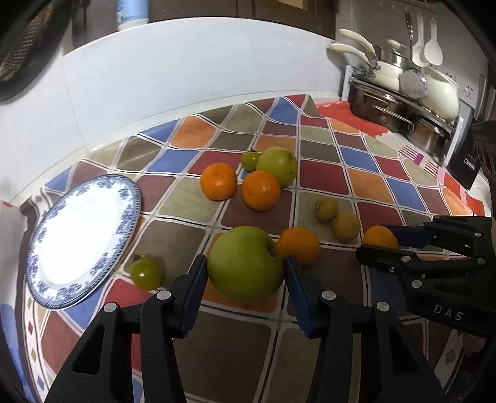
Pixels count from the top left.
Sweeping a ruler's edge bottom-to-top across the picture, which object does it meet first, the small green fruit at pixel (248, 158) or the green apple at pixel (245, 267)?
the green apple
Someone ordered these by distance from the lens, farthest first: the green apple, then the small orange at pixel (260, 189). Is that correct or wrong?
wrong
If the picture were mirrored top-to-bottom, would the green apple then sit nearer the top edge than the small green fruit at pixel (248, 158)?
yes
